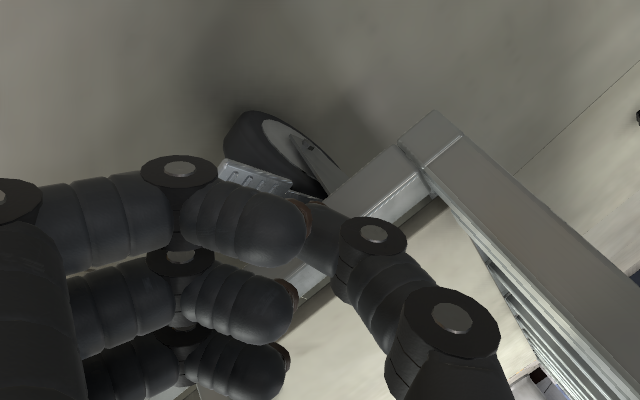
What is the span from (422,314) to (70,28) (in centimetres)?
23.3

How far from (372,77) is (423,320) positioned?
0.952ft

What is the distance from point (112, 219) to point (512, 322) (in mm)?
571

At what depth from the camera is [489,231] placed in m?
0.17

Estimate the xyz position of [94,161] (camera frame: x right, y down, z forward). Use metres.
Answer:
(-0.153, -0.026, 0.280)

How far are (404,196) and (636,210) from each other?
4.389 feet

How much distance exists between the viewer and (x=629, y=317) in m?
0.14

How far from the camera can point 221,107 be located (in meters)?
0.30

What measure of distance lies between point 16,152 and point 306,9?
203 mm

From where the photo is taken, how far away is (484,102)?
45.2cm

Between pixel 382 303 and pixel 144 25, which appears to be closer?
pixel 382 303

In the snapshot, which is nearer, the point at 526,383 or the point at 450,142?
the point at 450,142

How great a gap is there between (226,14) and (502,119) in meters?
0.37

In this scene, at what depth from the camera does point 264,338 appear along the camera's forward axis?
0.09 m

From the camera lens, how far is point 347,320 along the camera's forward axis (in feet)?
0.83

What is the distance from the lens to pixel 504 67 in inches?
16.74

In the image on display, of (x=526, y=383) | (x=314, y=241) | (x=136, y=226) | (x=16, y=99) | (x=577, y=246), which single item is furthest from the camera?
(x=526, y=383)

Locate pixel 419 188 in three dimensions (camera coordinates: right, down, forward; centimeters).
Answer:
(4.9, -0.6, 20.3)

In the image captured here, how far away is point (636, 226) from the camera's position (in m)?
1.38

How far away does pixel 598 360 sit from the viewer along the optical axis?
14.4 cm

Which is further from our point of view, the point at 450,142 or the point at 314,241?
the point at 450,142

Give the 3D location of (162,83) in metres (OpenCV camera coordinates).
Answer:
(-0.101, -0.075, 0.265)

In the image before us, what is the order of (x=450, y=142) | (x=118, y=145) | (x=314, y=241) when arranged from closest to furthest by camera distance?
(x=314, y=241) → (x=450, y=142) → (x=118, y=145)
